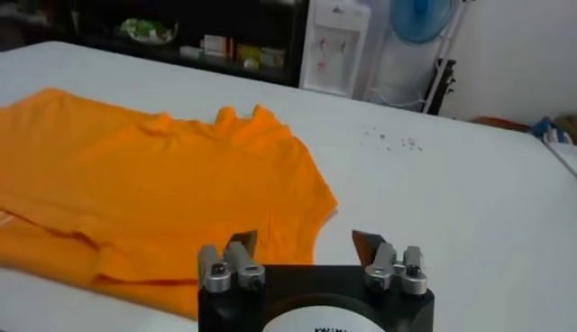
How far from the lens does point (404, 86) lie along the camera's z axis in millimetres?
1877

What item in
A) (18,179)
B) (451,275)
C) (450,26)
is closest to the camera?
(451,275)

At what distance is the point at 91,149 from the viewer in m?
0.424

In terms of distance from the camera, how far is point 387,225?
0.369 metres

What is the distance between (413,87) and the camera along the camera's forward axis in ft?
6.206

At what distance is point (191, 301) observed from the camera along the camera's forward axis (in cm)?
26.2

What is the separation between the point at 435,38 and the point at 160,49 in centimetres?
158.9

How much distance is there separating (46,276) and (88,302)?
0.176 ft

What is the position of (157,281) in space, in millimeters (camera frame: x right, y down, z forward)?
(-125, 107, 273)

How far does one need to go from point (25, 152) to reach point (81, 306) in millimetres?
274

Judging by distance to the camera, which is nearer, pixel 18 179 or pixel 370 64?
pixel 18 179

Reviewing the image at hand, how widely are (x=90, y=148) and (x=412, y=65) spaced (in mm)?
1838

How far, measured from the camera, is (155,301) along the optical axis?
25.8 centimetres

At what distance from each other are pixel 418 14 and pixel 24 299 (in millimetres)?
1507

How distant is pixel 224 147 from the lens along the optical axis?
0.465 m

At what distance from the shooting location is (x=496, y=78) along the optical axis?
5.882 feet

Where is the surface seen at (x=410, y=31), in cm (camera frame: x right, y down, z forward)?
(55.4, -63.5, 137.0)

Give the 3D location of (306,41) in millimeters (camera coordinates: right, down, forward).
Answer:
(73, -647, 1524)

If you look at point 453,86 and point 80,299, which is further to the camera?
point 453,86

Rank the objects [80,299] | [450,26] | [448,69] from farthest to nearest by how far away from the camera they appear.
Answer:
1. [448,69]
2. [450,26]
3. [80,299]

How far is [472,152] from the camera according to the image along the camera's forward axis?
1.787 feet

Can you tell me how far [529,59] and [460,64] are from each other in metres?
0.365
